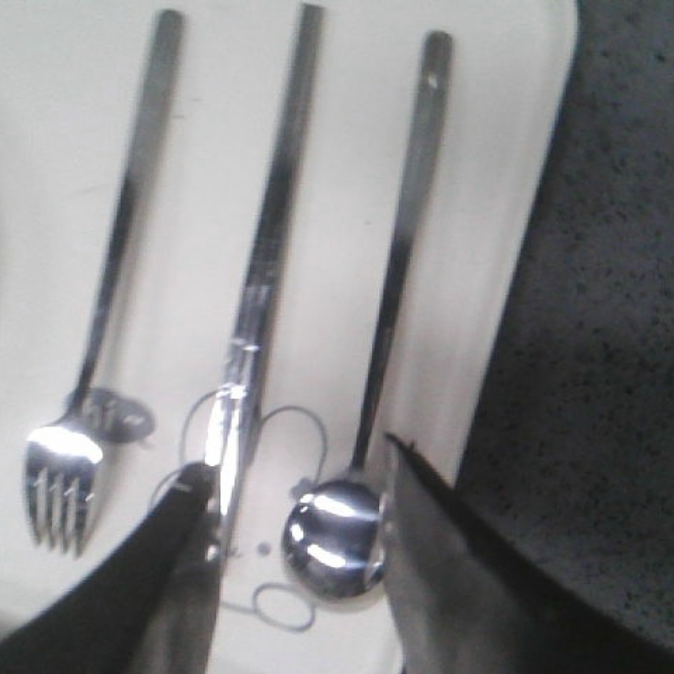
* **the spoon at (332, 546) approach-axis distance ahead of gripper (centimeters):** 8.3
